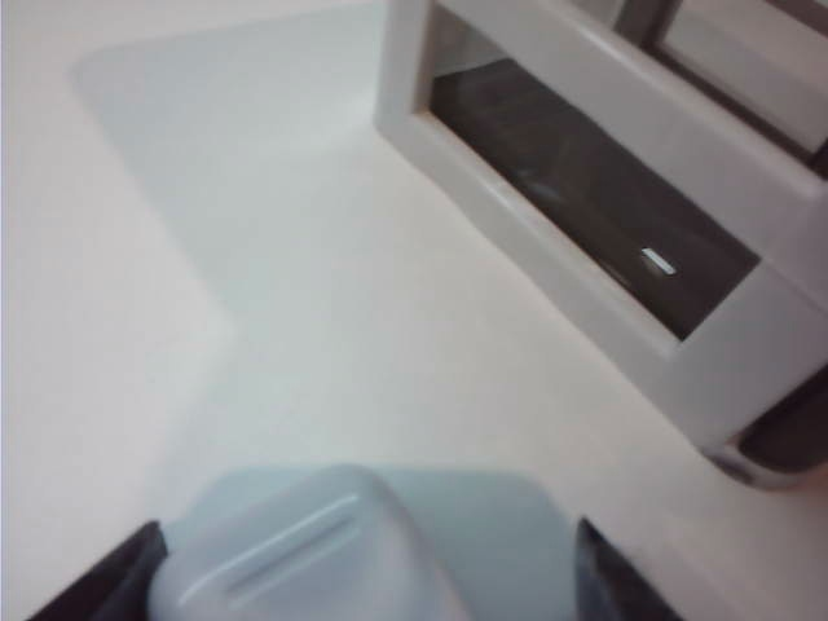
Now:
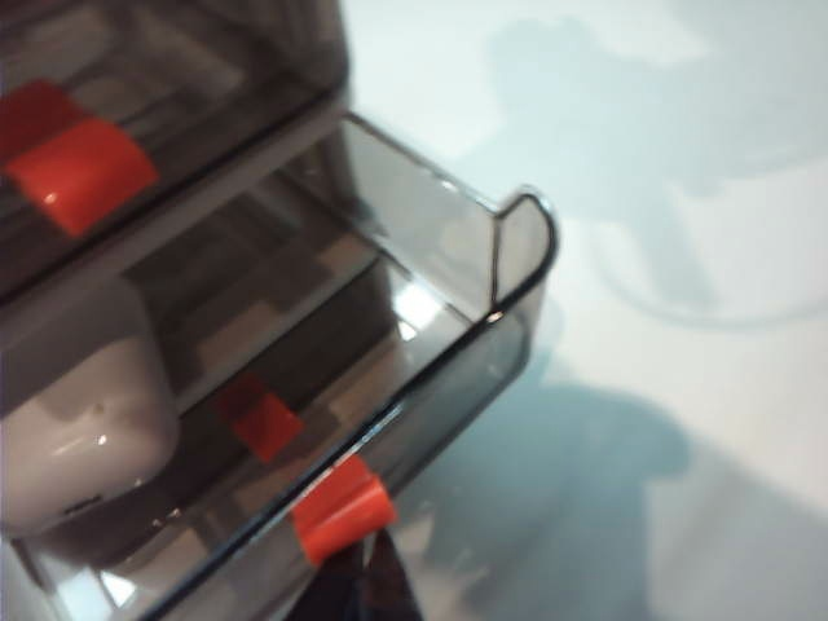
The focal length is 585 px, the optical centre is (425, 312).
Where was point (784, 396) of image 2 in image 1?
out of view
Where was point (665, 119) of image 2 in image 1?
out of view
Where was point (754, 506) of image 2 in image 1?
out of view
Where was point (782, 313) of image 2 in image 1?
out of view
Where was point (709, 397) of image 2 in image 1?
out of view
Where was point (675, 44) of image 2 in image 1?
out of view
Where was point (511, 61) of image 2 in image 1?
out of view
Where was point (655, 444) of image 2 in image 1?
out of view
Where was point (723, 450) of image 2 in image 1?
out of view
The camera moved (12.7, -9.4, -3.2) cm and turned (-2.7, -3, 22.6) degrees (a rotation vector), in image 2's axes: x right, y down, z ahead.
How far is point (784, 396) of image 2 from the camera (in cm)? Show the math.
In image 1: out of view, so can't triangulate
Depth by eye ≈ 18.9 cm
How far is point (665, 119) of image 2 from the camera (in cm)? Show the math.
In image 1: out of view, so can't triangulate
Depth by eye ≈ 26.5 cm
